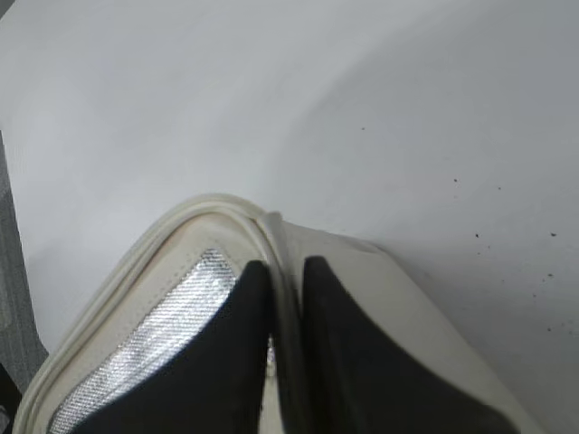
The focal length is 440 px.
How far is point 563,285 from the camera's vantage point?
0.630 feet

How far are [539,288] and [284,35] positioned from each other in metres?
0.206

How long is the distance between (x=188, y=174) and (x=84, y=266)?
0.130 m

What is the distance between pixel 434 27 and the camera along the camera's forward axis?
0.765ft

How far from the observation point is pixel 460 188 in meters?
0.217

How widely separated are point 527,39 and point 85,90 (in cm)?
35.7

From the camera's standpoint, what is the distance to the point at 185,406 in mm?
60

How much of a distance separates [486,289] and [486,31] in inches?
4.92

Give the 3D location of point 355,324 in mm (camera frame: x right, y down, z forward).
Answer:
(12, 24, 85)

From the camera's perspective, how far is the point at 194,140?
12.59 inches

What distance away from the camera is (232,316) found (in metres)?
0.087

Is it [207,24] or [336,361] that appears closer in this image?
[336,361]

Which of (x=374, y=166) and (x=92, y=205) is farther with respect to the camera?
(x=92, y=205)

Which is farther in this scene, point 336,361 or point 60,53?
point 60,53

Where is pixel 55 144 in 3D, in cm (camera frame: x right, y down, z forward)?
(-22.1, -5.3, 41.9)

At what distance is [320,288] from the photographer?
0.322 ft

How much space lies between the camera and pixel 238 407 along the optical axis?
0.061 meters
